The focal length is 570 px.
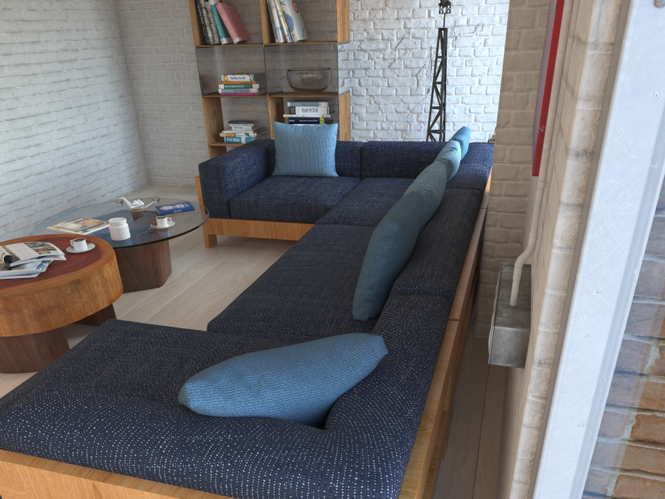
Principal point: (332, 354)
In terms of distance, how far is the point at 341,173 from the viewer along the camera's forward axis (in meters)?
4.55

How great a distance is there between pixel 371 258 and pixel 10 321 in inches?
66.6

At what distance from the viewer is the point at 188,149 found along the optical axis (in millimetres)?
5944

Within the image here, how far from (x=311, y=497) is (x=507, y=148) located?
1967mm

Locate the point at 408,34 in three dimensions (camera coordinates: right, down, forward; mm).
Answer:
(651, -2733, 4833)

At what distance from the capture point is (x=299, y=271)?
2722 mm

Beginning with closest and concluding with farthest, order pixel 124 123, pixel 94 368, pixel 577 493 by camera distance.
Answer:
pixel 577 493 < pixel 94 368 < pixel 124 123

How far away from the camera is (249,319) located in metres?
2.34

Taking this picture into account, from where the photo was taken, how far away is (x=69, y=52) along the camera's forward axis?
4936 mm

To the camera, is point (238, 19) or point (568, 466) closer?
point (568, 466)

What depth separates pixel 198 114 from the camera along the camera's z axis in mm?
5721

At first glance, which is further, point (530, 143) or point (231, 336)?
point (530, 143)

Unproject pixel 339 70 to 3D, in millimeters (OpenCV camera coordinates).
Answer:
(63, -2408, 4792)

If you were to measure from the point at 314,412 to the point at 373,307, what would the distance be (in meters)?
0.88

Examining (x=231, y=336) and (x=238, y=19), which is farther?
(x=238, y=19)

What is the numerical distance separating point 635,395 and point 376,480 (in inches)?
23.1

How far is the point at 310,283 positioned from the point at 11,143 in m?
3.38

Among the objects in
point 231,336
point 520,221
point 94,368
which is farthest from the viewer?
point 520,221

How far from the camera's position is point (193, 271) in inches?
155

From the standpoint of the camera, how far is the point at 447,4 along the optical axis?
14.2 ft

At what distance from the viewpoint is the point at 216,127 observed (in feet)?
18.1

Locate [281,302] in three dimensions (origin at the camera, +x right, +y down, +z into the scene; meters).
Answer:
(-0.22, -0.22, 2.41)

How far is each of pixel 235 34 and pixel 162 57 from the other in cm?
103
